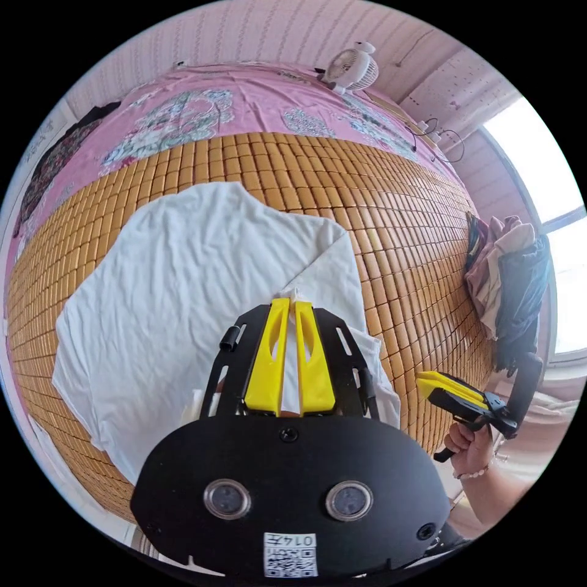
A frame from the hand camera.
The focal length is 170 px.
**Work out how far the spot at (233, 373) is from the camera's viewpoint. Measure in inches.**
2.7 inches.

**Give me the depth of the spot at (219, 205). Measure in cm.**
19.0 centimetres.

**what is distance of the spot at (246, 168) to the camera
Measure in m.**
0.220 metres.

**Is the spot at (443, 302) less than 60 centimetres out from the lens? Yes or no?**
Yes.

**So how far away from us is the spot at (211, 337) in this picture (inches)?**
7.2 inches.

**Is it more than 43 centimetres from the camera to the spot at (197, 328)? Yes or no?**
No.

